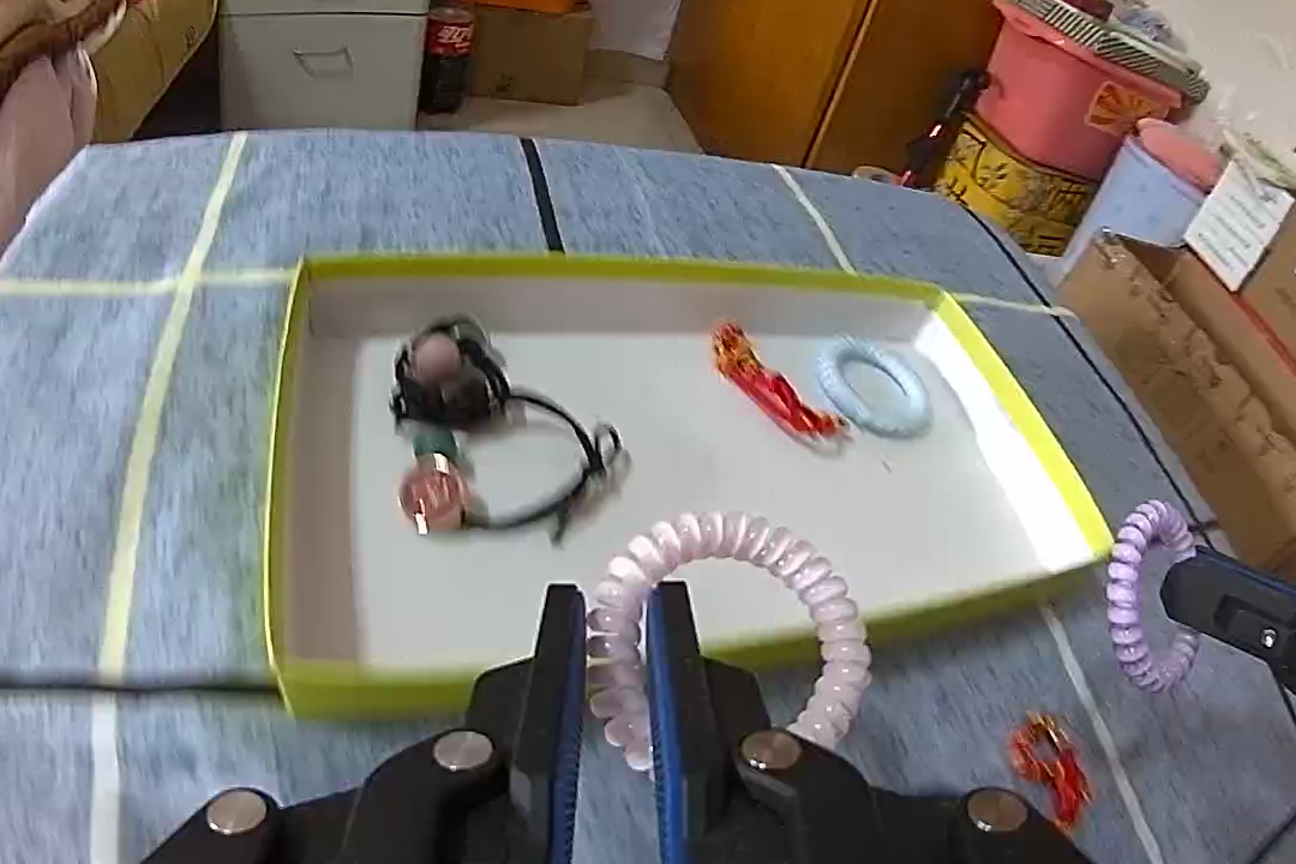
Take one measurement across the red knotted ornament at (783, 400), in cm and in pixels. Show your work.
Physical size: about 6.2 cm
Edges: (711, 334), (826, 440)
Apparent size = sqrt((826 - 711)^2 + (440 - 334)^2) = 156 px
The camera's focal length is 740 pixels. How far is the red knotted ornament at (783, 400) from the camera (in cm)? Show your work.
Distance from the camera = focal length * physical size / apparent size = 740 * 6.2 / 156 = 29.4 cm
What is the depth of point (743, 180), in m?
0.403
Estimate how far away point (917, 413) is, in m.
0.292
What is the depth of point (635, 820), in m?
0.167
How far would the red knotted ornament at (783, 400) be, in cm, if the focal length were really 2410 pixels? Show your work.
Distance from the camera = focal length * physical size / apparent size = 2410 * 6.2 / 156 = 95.8 cm
